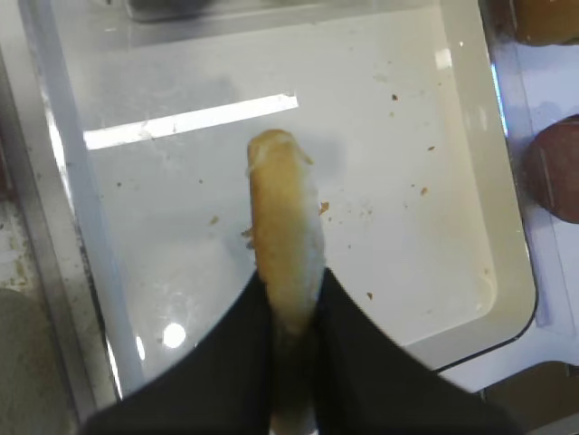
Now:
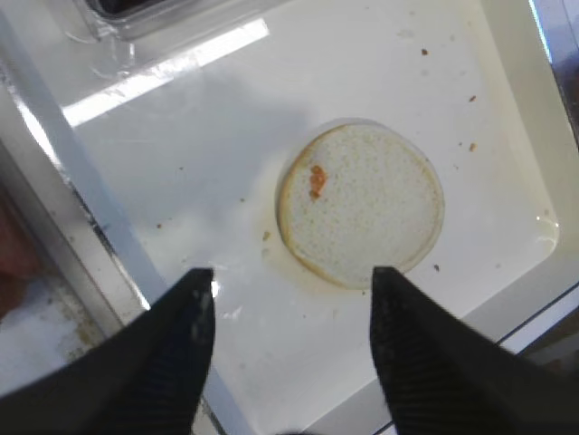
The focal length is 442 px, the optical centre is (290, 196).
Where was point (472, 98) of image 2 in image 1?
[431, 148]
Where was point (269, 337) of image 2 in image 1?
[195, 319]
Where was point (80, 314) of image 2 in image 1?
[24, 246]
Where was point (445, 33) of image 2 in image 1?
[416, 87]
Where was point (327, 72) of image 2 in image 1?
[303, 92]
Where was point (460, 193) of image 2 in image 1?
[406, 232]
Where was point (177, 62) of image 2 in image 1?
[174, 50]
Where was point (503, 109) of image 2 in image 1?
[458, 166]
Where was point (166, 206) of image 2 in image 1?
[131, 169]
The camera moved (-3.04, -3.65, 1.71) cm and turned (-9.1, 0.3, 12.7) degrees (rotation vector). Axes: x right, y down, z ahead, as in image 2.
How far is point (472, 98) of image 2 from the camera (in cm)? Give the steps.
Same point in image 1: (431, 148)
Lens distortion: small
Without the rotation = (431, 148) rotated by (9.1, -0.3, -12.7) degrees = (411, 45)
Parallax in x = 411 − 472 = -61 px
Pixels from centre = 411 − 290 = 121 px
Depth = (focal length × move right − pixels from centre × move ahead) / parallax = (442 × (-3.04) − 121 × 1.71) / (-61) = (-1343.68 − 206.91) / (-61) = -1550.59 / (-61) = 25.4 cm
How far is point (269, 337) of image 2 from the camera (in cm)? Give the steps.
Same point in image 1: (195, 319)
Lens distortion: small
Without the rotation = (195, 319) rotated by (9.1, -0.3, -12.7) degrees = (217, 264)
Parallax in y = 264 − 337 = -73 px
Pixels from centre = 264 − 196 = 68 px
Depth = (focal length × move down − pixels from centre × move ahead) / parallax = (442 × (-3.65) − 68 × 1.71) / (-73) = (-1613.3 − 116.28) / (-73) = -1729.58 / (-73) = 23.7 cm
